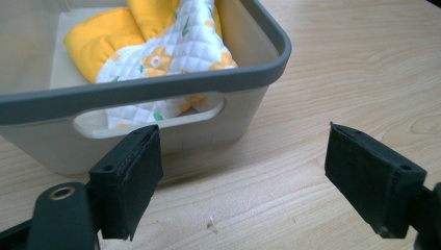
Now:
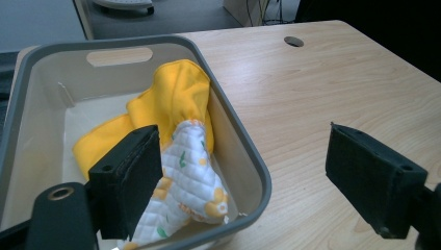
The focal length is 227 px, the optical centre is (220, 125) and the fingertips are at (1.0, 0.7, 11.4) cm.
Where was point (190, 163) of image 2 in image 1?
[194, 26]
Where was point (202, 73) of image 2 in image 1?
out of view
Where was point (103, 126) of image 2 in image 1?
[99, 17]
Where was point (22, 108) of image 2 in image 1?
out of view
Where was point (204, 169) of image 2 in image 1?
[210, 30]
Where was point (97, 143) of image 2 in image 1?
[91, 33]
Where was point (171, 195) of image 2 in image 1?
[170, 72]
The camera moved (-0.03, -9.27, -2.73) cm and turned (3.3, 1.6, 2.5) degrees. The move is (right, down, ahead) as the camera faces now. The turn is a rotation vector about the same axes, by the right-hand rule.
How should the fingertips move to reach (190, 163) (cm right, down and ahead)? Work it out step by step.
Same point in image 1: (194, 26)
Lens distortion: small
Corrected for the turn = (194, 26) rotated by (-3.3, -1.6, -2.5) degrees = (184, 42)
Shift in y = 42 - 163 = -121 px
Pixels from centre = 42 - 125 = -83 px
Depth = (focal length * move down - pixels from centre * move ahead) / shift = (227 * (-9.27) - (-83) * (-2.73)) / (-121) = (-2104.29 - 226.59) / (-121) = -2330.88 / (-121) = 19.3 cm
Right of the camera = (x - centre x) * depth / focal length = (190 - 220) * 19.3 / 227 = -2.6 cm
Down from the camera = (y - centre y) * depth / focal length = (163 - 125) * 19.3 / 227 = 3.2 cm
Offset = (right, down, depth) - fingertips = (-2.6, 3.2, 19.3) - (1.0, 0.7, 11.4) = (-3.6, 2.5, 7.9) cm
Between the fingers? no
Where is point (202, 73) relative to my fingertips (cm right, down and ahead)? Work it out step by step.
Same point in image 1: out of view, so can't triangulate
Depth by eye ~ 25.3 cm
Right of the camera = (x - centre x) * depth / focal length = (202 - 220) * 25.3 / 227 = -2.0 cm
Down from the camera = (y - centre y) * depth / focal length = (73 - 125) * 25.3 / 227 = -5.8 cm
Offset = (right, down, depth) - fingertips = (-2.0, -5.8, 25.3) - (1.0, 0.7, 11.4) = (-3.0, -6.5, 13.9) cm
Between the fingers? no
